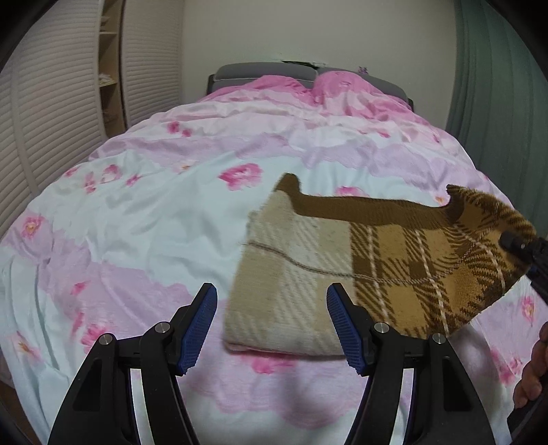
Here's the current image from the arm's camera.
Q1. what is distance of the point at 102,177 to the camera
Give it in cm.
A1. 37.8 cm

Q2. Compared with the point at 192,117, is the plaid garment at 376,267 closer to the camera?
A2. yep

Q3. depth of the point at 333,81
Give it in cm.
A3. 94.8 cm

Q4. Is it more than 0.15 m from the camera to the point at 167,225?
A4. yep

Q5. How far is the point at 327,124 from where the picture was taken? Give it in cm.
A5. 55.2 cm

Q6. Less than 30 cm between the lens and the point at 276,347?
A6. yep

